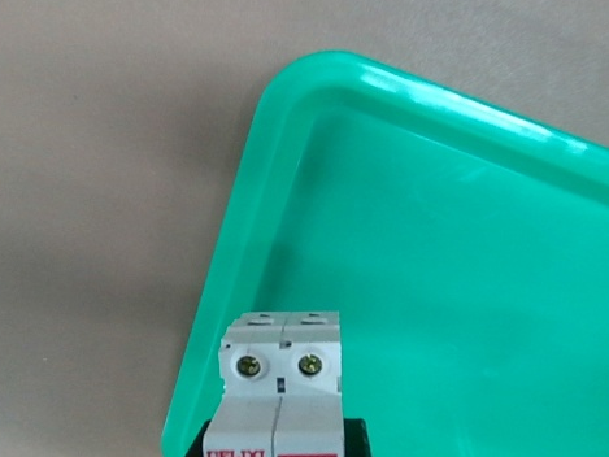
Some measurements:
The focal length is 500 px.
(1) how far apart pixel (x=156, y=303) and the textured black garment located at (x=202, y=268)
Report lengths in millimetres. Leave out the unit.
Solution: no textured black garment visible
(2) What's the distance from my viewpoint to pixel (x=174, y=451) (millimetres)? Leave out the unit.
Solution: 293
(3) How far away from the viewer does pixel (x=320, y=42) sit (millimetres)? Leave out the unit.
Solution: 248
